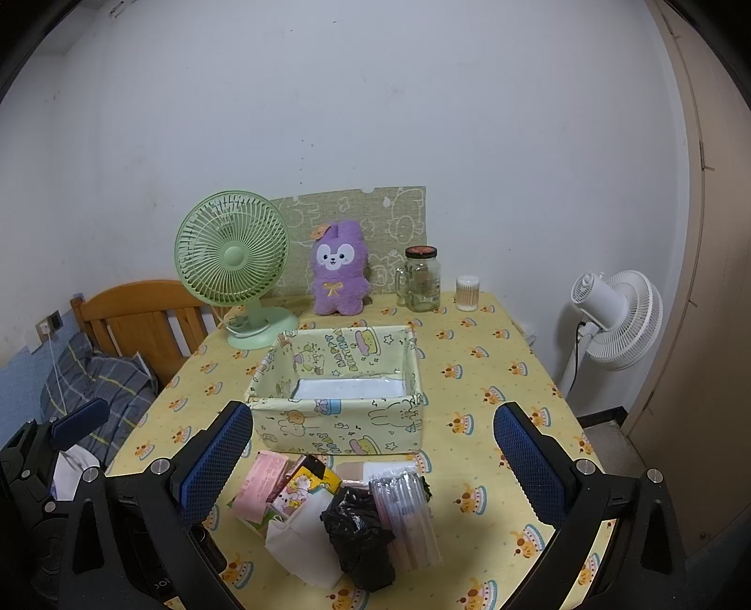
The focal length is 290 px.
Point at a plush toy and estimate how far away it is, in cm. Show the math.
Position in the image: (340, 250)
Endpoints: (313, 269), (364, 267)
Span in pixels = √((364 - 313)² + (269 - 267)²) = 51 px
Actual span ≈ 12.0 cm
Distance from the camera = focal length × actual span / span in pixels = 290 × 12.0 / 51 = 68.2 cm
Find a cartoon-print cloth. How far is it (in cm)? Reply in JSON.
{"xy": [475, 363], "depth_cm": 47.4}
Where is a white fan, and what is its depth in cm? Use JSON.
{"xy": [622, 308], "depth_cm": 54.3}
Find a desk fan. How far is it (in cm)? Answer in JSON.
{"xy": [233, 240], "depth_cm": 43.6}
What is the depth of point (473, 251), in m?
0.708
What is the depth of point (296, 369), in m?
0.441
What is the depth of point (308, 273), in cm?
75.4
